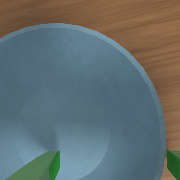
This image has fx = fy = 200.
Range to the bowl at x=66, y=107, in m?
~0.150 meters.
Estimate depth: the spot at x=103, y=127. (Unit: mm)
~143 millimeters.
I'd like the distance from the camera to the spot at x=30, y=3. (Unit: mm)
~173 millimeters.
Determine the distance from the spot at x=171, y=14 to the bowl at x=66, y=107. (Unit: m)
~0.107 meters.
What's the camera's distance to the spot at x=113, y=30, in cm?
~15.8 centimeters.
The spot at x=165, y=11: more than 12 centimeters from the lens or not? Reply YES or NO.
YES.
